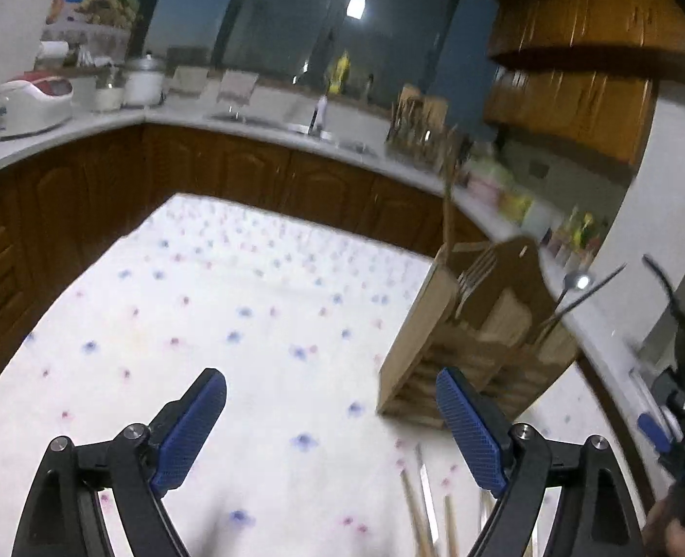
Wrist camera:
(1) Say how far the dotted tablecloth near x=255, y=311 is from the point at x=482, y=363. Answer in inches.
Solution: approximately 9.0 in
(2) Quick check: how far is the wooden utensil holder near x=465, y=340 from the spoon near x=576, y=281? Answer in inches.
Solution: approximately 6.2 in
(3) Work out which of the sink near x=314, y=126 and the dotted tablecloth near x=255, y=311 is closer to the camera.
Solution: the dotted tablecloth
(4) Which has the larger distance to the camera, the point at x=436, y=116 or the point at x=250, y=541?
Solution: the point at x=436, y=116
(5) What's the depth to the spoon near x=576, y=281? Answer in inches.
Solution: approximately 9.1 in
